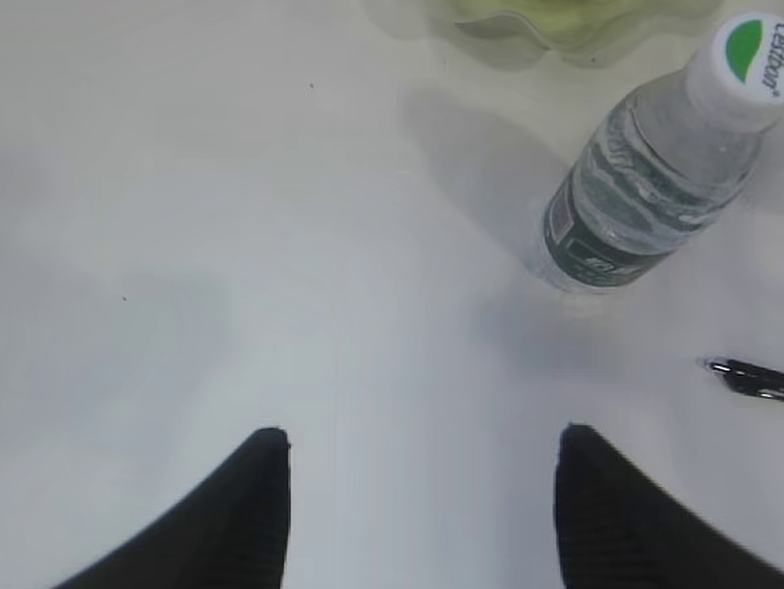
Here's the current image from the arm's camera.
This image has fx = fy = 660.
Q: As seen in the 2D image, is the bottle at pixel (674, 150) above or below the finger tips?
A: Above
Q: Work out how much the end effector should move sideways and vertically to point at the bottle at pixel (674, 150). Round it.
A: Right: 9 centimetres, then up: 4 centimetres
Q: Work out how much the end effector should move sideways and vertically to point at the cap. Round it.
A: Right: 10 centimetres, then up: 7 centimetres
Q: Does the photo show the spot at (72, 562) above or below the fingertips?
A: Below
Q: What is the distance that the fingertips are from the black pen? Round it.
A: 28 centimetres
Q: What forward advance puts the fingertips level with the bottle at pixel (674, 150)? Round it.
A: 13 centimetres
